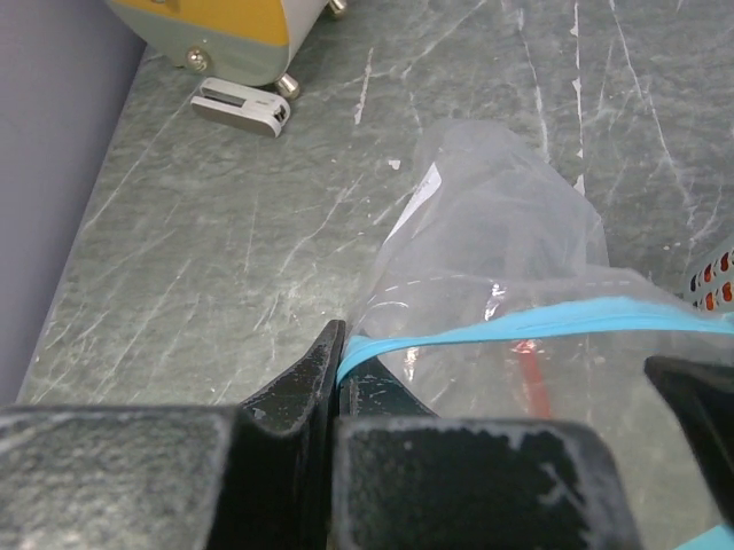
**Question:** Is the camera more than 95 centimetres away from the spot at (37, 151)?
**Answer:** No.

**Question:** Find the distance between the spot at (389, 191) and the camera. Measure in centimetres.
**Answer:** 44 centimetres.

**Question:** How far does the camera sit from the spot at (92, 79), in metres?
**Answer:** 0.51 metres.

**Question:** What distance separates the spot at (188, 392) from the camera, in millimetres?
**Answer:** 399 millimetres.

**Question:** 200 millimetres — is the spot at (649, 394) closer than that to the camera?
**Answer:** No.

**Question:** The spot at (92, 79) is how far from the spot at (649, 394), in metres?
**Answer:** 0.65 metres.

